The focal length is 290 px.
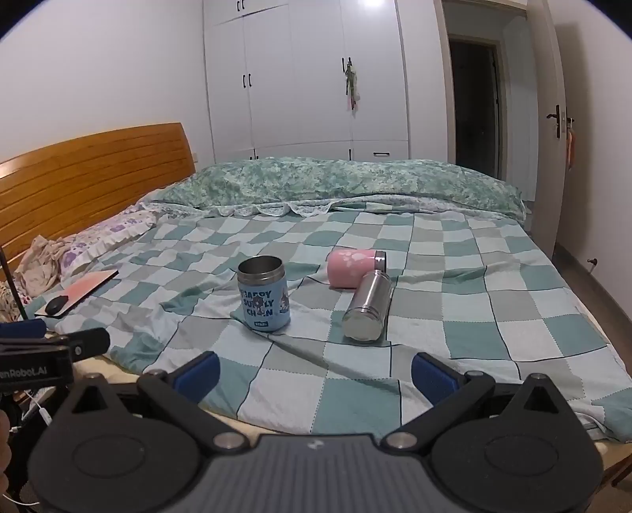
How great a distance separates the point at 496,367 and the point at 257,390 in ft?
1.090

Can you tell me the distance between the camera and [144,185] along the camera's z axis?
1564 millimetres

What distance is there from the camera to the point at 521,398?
0.211 feet

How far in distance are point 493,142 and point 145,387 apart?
378.2cm

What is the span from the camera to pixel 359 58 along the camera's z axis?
167.9 centimetres

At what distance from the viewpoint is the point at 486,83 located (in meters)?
2.401

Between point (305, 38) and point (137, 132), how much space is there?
4.715 ft

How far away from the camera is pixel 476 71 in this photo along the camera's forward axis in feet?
7.911

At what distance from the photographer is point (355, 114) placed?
1915 mm

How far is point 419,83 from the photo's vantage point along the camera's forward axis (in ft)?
5.422

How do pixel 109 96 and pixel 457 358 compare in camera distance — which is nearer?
pixel 457 358

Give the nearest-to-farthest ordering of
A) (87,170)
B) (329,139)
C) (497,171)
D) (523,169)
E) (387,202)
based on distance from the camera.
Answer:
(387,202)
(87,170)
(329,139)
(523,169)
(497,171)

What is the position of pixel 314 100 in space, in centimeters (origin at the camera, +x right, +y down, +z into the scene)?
(-1.2, -142.5, 194.0)

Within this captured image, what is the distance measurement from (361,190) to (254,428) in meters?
0.961

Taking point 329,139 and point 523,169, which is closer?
point 329,139

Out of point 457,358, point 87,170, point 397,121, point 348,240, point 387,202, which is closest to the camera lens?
point 457,358

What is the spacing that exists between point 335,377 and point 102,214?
62.07 inches

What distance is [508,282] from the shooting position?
53.1 centimetres

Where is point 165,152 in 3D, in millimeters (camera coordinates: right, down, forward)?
(-1062, -946, 1734)

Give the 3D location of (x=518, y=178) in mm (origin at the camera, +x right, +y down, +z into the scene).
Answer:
(2249, -1205, 2555)

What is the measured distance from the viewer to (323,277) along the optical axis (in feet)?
2.112

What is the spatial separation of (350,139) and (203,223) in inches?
57.43

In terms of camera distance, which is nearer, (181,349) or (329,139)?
(181,349)
